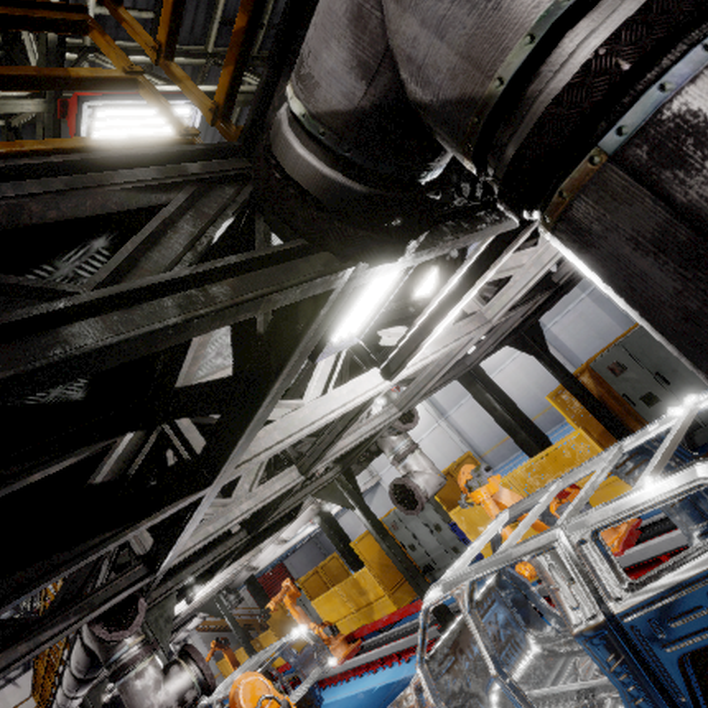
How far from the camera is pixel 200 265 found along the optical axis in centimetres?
170

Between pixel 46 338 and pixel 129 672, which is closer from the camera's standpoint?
pixel 46 338

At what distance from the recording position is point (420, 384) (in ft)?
24.0

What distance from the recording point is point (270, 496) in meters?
5.83

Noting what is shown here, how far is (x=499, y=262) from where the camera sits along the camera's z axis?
3.89 m

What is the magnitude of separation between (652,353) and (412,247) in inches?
384

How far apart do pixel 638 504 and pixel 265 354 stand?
2168 mm

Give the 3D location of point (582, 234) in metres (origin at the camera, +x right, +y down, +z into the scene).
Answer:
(0.43, -0.23, 1.10)

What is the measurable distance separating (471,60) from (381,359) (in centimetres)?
392

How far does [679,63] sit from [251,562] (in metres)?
12.7

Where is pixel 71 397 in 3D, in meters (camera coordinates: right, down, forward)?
(-1.67, 0.26, 2.91)

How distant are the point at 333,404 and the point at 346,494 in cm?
480

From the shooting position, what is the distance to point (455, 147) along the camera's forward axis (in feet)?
4.11

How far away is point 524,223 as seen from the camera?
51.4 inches

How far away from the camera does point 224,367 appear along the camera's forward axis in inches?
161

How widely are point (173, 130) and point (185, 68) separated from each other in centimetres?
632

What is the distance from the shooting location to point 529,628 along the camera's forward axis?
5942mm

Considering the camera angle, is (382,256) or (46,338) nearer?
(46,338)

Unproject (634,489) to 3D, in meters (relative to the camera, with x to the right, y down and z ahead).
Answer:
(1.52, 0.76, 3.13)

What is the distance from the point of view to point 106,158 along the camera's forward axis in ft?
5.96

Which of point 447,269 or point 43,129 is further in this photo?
point 43,129

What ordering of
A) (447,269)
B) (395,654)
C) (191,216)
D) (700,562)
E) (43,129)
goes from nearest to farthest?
1. (191,216)
2. (700,562)
3. (447,269)
4. (43,129)
5. (395,654)

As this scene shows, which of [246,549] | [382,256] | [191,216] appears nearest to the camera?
[382,256]
